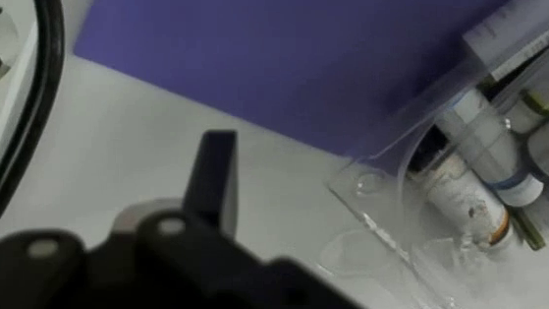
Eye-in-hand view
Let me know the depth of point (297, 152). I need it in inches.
approximately 13.1 inches
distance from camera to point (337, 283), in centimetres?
approximately 38.0 centimetres
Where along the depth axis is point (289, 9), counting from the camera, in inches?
approximately 11.6 inches
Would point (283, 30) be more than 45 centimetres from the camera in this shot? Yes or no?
no
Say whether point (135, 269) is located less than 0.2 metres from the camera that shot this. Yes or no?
yes
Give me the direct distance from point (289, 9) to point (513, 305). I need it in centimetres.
approximately 21.5 centimetres
